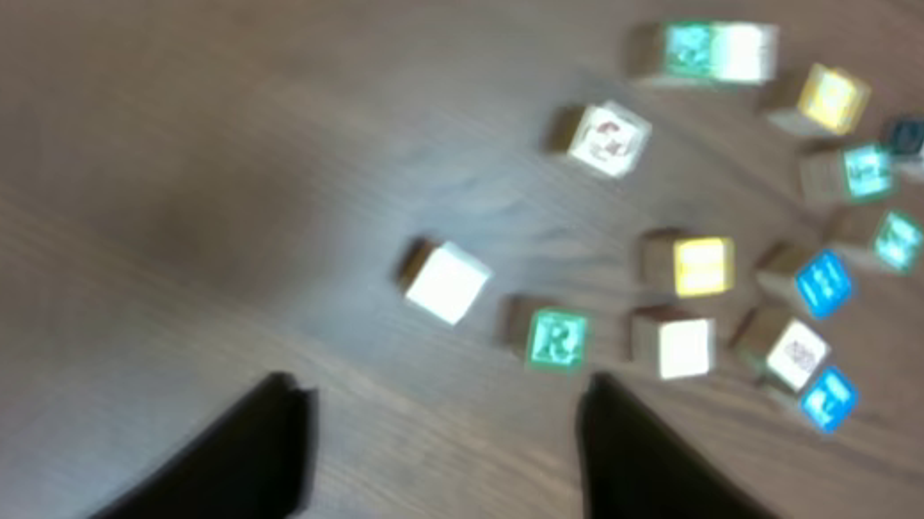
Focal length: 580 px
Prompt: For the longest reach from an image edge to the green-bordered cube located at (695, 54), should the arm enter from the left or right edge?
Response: left

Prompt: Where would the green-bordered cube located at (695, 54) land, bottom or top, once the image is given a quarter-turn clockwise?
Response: bottom

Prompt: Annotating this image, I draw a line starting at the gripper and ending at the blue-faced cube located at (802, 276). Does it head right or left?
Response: right

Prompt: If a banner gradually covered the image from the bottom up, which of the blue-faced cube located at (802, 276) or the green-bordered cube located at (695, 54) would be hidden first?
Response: the blue-faced cube

